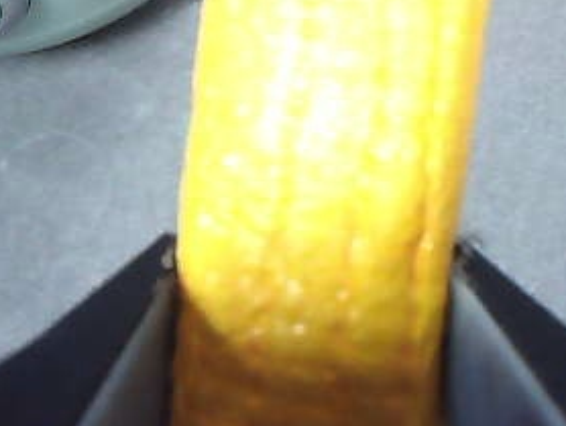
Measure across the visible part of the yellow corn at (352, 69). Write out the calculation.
Actual size ≈ 3.3 cm
Edge pixels: (198, 53), (476, 82)
Size in the image = √((476 - 198)² + (82 - 53)²) = 280 px
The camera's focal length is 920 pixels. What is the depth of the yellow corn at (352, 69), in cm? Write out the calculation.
Distance from the camera = focal length × actual size / size in the image = 920 × 3.3 / 280 = 10.8 cm
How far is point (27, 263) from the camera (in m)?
0.38
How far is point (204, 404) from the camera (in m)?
0.11
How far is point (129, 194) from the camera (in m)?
0.39
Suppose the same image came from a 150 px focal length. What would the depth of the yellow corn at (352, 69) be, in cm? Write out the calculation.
Distance from the camera = focal length × actual size / size in the image = 150 × 3.3 / 280 = 1.8 cm
